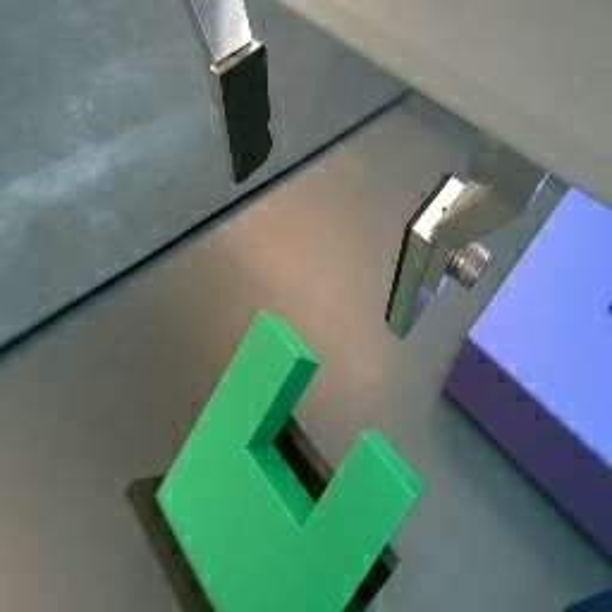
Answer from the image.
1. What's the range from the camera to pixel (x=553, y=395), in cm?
Pixel (x=553, y=395) sits 23 cm from the camera.
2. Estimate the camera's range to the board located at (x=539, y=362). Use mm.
Looking through the camera, the board located at (x=539, y=362) is about 243 mm away.
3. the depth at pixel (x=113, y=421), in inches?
From where the picture was taken, pixel (x=113, y=421) is about 10 in away.
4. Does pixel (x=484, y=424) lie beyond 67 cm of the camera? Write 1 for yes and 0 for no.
0
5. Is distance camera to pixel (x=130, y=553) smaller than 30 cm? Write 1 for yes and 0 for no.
1
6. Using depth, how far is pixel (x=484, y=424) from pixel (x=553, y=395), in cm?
The direct distance between pixel (x=484, y=424) and pixel (x=553, y=395) works out to 5 cm.
